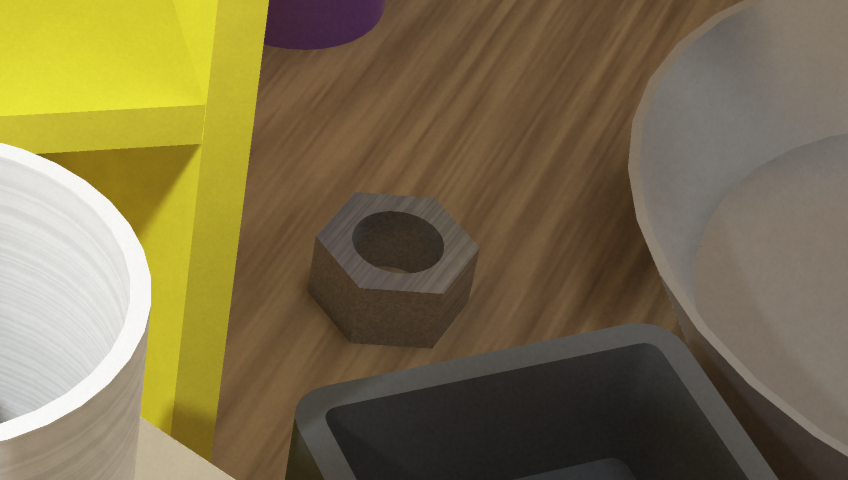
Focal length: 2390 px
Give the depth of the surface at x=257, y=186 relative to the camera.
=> approx. 26.8 inches
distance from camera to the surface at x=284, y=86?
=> approx. 28.2 inches
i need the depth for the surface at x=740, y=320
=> approx. 26.0 inches
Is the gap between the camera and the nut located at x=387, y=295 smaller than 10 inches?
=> no
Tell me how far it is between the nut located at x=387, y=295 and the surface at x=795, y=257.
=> approx. 5.1 inches
